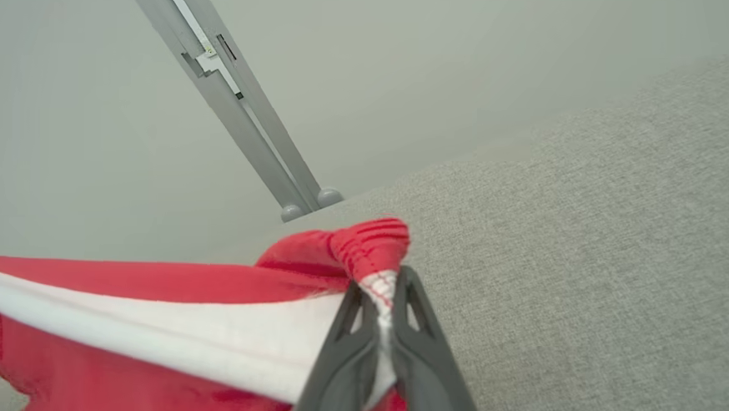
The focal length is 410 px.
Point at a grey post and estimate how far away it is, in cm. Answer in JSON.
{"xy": [237, 106], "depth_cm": 58.4}
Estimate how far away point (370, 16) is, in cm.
51.5
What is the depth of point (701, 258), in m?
0.17
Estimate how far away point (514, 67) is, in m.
0.56
